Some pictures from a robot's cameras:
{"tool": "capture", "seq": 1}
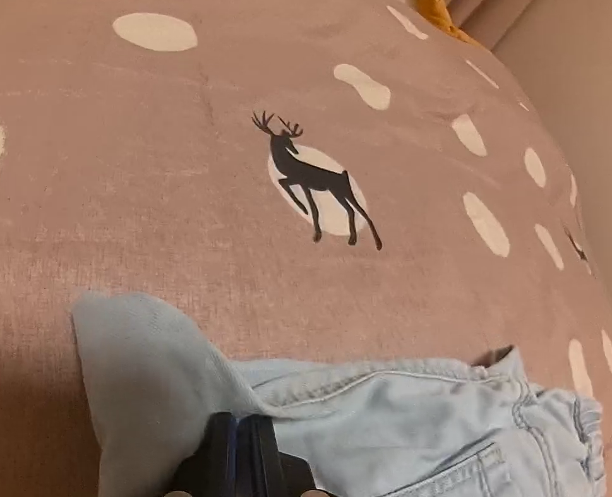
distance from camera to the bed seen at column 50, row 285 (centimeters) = 10.8
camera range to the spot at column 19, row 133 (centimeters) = 13.6
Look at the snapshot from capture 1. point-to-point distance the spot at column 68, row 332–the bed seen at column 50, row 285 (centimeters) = 1.8
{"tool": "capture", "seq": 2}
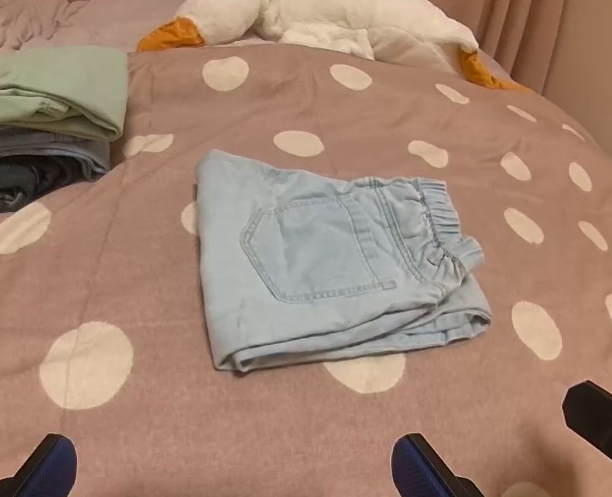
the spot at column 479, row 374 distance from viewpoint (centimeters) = 27.4
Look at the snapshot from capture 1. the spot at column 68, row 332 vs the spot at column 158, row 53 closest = spot at column 68, row 332
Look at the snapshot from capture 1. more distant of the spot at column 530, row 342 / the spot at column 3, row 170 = spot at column 530, row 342
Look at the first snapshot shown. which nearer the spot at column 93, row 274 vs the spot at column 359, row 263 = spot at column 93, row 274
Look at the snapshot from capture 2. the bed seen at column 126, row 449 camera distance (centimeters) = 18.2
